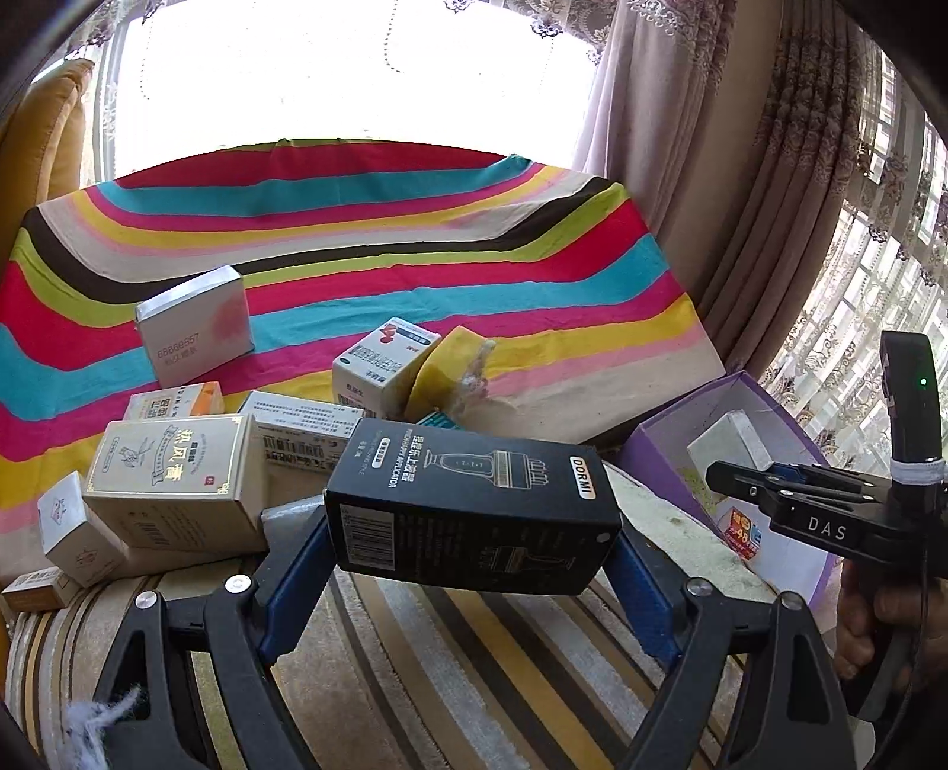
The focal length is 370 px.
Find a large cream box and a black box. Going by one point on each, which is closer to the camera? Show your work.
Large cream box: pixel (176, 485), depth ~ 11.6 cm
Black box: pixel (436, 506), depth ~ 8.7 cm
Comparison: 8.7 < 11.6
Closer: black box
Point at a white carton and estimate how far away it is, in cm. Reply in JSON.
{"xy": [195, 324], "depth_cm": 20.2}
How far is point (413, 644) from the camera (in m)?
0.109
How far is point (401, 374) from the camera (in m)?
0.212
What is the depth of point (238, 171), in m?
0.418
